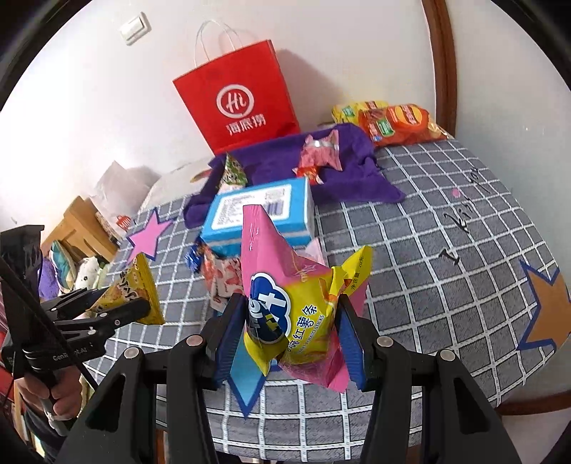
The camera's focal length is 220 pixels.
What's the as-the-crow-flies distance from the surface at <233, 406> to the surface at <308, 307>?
19.1cm

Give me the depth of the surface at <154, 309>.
16.9cm

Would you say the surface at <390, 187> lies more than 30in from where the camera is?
no

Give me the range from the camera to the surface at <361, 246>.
27.8cm

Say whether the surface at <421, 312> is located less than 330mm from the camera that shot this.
yes

